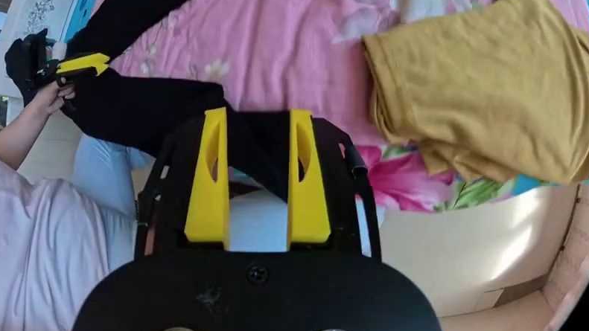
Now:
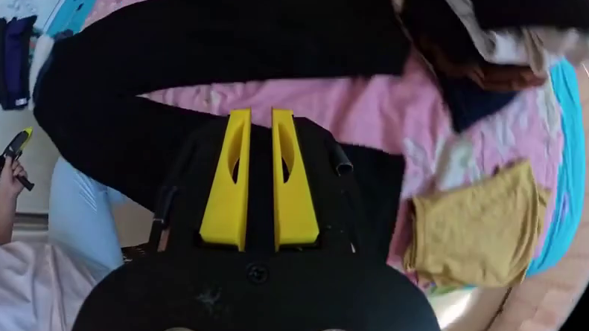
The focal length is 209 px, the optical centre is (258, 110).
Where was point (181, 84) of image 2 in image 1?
[150, 25]
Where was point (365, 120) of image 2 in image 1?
out of view
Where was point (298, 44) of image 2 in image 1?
out of view
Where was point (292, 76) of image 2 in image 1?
out of view
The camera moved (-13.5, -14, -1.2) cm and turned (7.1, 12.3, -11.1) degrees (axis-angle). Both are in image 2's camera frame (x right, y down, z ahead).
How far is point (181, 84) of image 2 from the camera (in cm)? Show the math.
In image 1: (150, 25)
Lens distortion: too large to triangulate
Estimated depth ≈ 37.9 cm
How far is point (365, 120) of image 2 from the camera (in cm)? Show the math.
In image 1: out of view, so can't triangulate
Estimated depth ≈ 26.7 cm
